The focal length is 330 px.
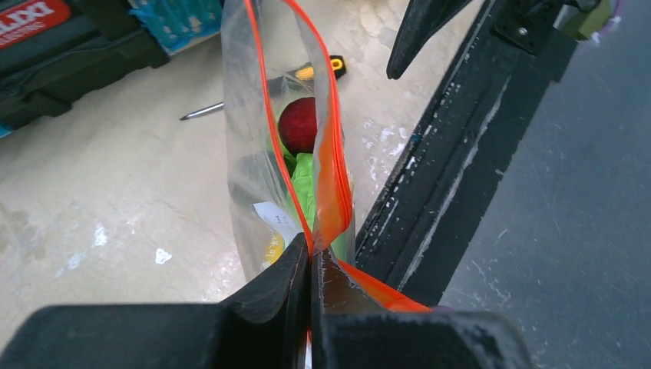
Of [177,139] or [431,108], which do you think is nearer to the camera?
[177,139]

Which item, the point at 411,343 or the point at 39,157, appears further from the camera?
the point at 39,157

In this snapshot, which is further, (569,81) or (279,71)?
(569,81)

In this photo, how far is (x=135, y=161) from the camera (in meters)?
0.369

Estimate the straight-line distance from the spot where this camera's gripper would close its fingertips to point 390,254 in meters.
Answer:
0.256

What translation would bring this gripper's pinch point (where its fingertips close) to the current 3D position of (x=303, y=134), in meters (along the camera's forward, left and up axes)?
(0.122, 0.014, 0.066)

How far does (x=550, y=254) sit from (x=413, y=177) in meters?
0.194

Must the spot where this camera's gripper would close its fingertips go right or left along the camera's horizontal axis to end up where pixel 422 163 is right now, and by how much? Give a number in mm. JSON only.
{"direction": "right", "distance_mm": 119}

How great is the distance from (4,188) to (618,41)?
764 mm

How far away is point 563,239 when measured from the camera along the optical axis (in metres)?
0.405

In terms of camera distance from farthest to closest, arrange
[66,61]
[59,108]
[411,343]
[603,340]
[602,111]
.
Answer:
[602,111], [603,340], [59,108], [66,61], [411,343]

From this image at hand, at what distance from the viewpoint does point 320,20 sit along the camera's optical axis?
0.406 m

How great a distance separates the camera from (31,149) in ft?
1.175

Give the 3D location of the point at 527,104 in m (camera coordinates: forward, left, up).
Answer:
(0.417, -0.252, 0.102)

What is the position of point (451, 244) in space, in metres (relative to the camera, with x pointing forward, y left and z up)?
(0.391, -0.144, -0.070)

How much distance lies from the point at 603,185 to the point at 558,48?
185 millimetres

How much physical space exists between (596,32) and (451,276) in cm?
37.6

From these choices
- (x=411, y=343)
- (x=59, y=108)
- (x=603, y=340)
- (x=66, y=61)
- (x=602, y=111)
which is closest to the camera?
(x=411, y=343)

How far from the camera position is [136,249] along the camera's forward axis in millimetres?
361

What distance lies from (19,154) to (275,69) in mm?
295

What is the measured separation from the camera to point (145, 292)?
0.358 meters

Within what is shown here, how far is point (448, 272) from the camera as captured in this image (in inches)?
15.24

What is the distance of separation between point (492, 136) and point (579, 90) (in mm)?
139

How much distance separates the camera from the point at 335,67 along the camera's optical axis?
1.228 feet

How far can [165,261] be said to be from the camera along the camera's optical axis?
0.363m

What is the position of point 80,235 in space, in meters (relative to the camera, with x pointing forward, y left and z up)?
(0.356, 0.271, -0.054)

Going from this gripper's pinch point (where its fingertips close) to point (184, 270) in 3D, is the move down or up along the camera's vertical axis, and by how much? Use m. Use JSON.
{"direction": "down", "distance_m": 0.070}
